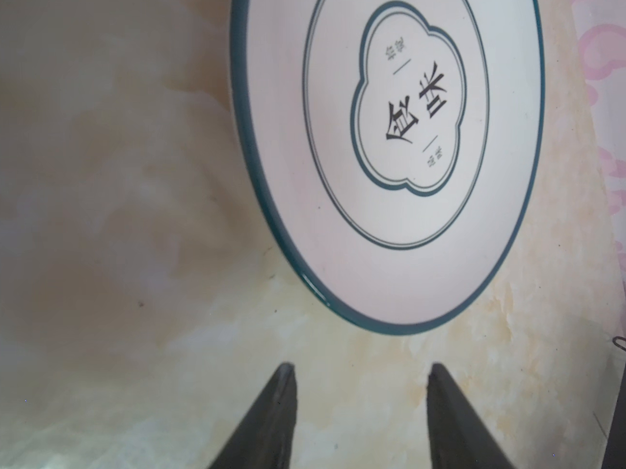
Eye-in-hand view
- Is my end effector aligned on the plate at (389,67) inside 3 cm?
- no
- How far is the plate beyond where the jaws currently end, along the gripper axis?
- ~9.7 cm
